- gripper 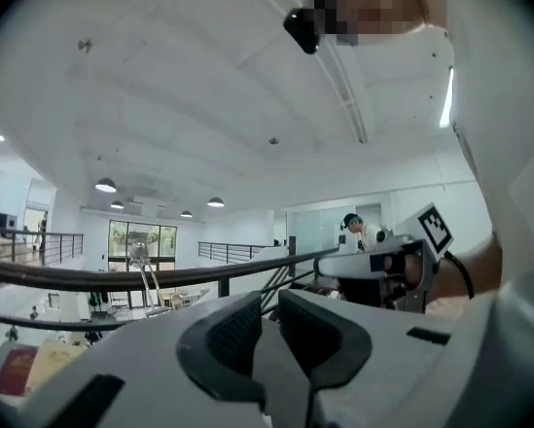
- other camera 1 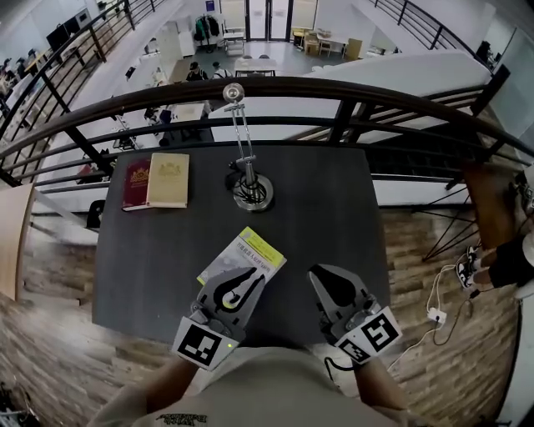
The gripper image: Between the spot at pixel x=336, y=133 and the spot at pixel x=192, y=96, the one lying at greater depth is the spot at pixel x=336, y=133.
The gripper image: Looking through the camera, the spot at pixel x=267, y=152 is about 4.41 metres away.
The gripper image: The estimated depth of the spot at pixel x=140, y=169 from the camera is 4.40 metres.
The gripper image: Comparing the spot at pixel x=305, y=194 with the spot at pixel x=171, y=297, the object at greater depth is the spot at pixel x=171, y=297.
